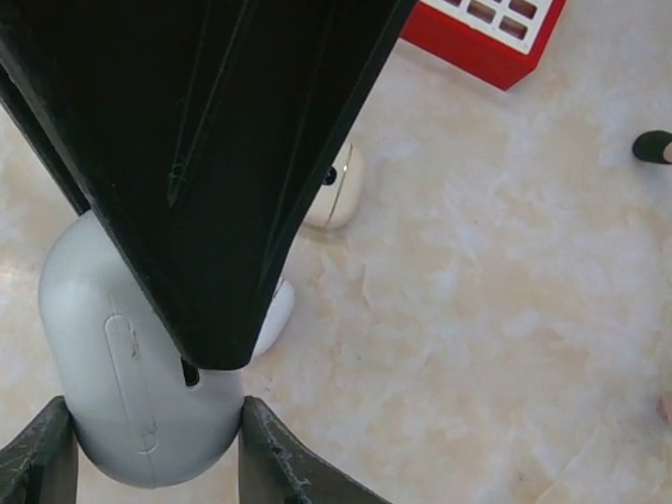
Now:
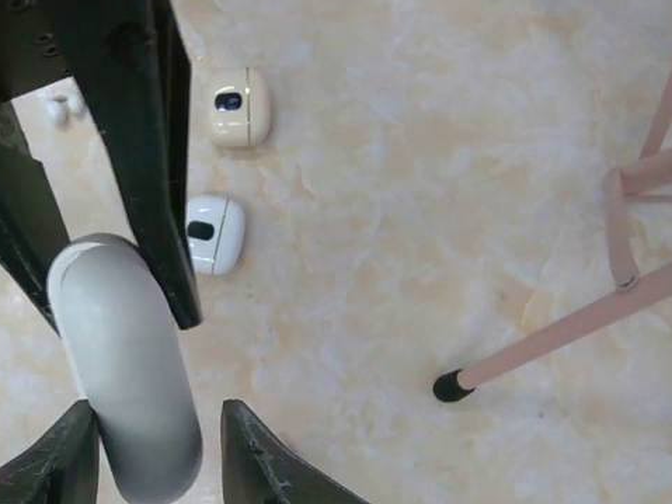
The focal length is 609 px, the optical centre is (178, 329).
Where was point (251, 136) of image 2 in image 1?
[331, 219]
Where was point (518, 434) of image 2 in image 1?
out of view
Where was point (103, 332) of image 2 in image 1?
moved
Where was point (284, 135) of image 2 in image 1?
[359, 229]
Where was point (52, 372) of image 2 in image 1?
[12, 398]
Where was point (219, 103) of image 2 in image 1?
hidden
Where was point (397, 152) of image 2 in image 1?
[467, 291]
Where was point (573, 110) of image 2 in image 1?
[644, 313]
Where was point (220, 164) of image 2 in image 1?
hidden
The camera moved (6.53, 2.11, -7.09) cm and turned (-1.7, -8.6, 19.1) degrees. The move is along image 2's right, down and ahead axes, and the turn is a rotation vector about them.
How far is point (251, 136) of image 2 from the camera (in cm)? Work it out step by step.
Same point in image 1: (331, 219)
Lens distortion: small
Without the rotation = (331, 219) rotated by (1.7, 8.6, -19.1) degrees = (381, 133)
Shift in x = 381 - 251 = 130 px
Pixels from centre = 381 - 178 = 203 px
Depth = (focal length * move right - pixels from centre * move ahead) / shift = (609 * 6.53 - 203 * (-7.09)) / 130 = (3976.77 - (-1439.27)) / 130 = 5416.04 / 130 = 41.7 cm
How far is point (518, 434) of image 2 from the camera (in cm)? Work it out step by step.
Same point in image 1: out of view, so can't triangulate
Depth by eye: about 41.7 cm
